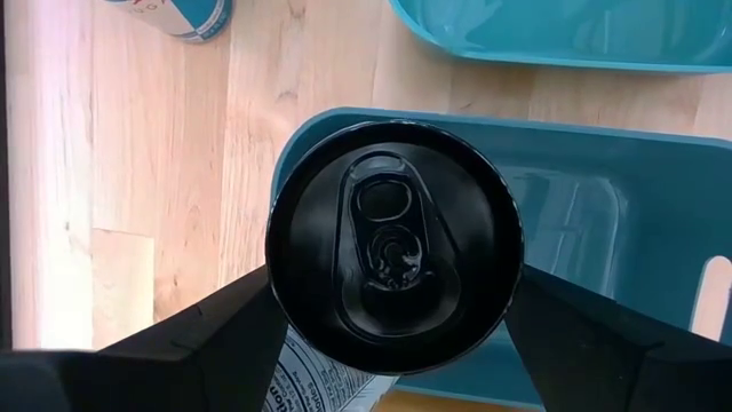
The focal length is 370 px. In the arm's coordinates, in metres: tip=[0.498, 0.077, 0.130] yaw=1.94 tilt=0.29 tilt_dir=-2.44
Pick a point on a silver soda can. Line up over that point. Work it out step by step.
Silver soda can: at (191, 18)
Where the gripper would land: (403, 274)
Error right in the image ≈ -0.119 m
Error up in the image ≈ 0.118 m
Image right, in the arm's axes = (cos(yaw), sin(yaw)) = (cos(1.94), sin(1.94)) = (-0.361, 0.933)
Image up, in the arm's axes = (-sin(yaw), cos(yaw)) = (-0.933, -0.361)
Move = error right × image right + error up × image up = -0.119 × (-0.361, 0.933) + 0.118 × (-0.933, -0.361) = (-0.067, -0.154) m
New position = tip + move = (0.498, 0.077) + (-0.067, -0.154) = (0.431, -0.077) m
Distance to move = √((-0.067)² + (-0.154)²) = 0.168 m
Lined up before the move (within 0.02 m)? 0.168 ≥ 0.02, so no
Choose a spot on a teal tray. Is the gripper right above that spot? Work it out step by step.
Teal tray: at (621, 192)
Where the gripper would land: (403, 274)
Error right in the image ≈ 0.126 m
Error up in the image ≈ 0.021 m
Image right, in the arm's axes = (cos(yaw), sin(yaw)) = (cos(1.94), sin(1.94)) = (-0.361, 0.933)
Image up, in the arm's axes = (-sin(yaw), cos(yaw)) = (-0.933, -0.361)
Move = error right × image right + error up × image up = 0.126 × (-0.361, 0.933) + 0.021 × (-0.933, -0.361) = (-0.065, 0.110) m
New position = tip + move = (0.498, 0.077) + (-0.065, 0.110) = (0.433, 0.187) m
Distance to move = √((-0.065)² + 0.110²) = 0.128 m
Lined up (within 0.02 m)? 0.128 ≥ 0.02, so no
